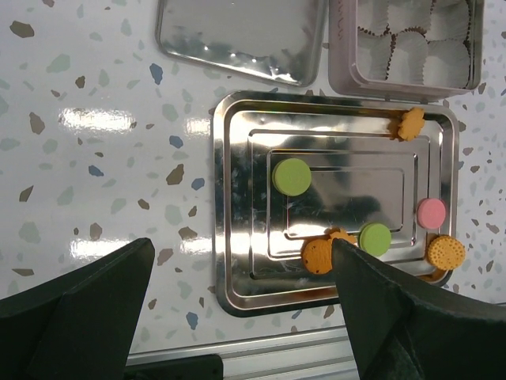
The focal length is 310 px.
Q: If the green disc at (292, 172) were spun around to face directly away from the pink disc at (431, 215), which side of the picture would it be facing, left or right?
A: left
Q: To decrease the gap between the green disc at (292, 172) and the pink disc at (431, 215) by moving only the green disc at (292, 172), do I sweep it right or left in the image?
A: right
